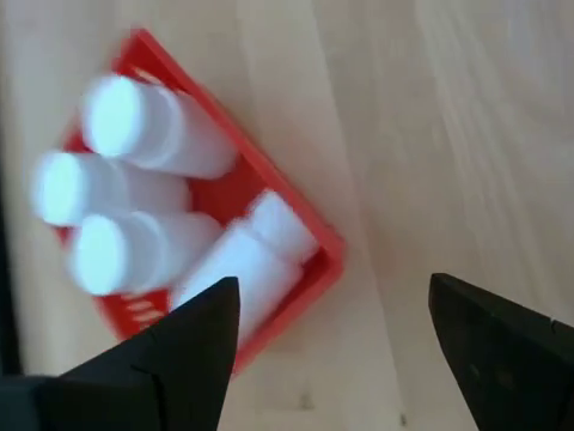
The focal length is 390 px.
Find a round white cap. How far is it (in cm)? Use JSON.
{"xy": [114, 109], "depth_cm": 16.1}
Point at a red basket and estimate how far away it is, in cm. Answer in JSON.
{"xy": [223, 196], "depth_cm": 22.2}
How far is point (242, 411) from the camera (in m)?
0.217
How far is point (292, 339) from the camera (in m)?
0.204
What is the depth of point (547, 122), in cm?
15.5
